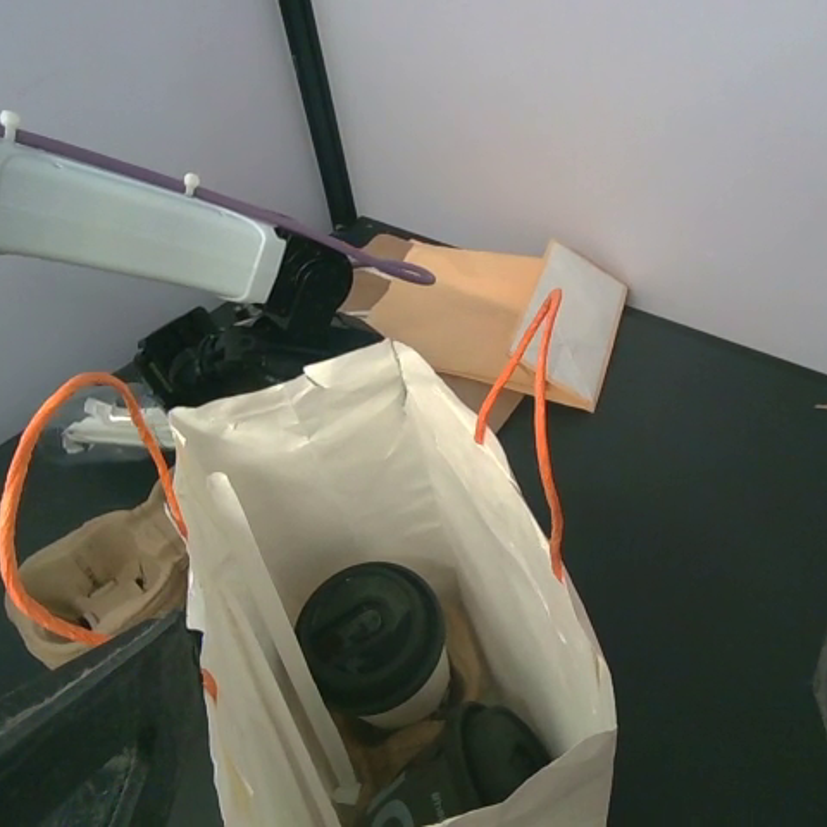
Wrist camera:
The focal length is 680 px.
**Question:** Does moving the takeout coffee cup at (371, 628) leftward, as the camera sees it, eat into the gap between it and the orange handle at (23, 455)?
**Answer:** Yes.

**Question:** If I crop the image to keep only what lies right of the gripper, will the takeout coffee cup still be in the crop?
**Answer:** No.

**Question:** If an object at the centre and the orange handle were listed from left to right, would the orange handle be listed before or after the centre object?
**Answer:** Before.

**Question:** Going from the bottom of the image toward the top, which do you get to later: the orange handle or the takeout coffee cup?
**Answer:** The orange handle.

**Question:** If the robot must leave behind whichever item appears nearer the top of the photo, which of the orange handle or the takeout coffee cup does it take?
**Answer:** The takeout coffee cup.

